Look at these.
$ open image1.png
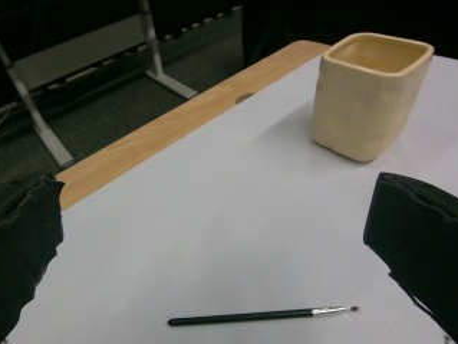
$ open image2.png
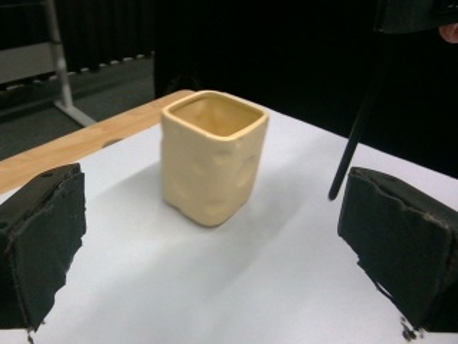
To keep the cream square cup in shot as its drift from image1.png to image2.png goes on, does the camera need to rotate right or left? left
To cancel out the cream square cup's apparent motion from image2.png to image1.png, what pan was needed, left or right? right
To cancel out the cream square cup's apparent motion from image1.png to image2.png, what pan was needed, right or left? left
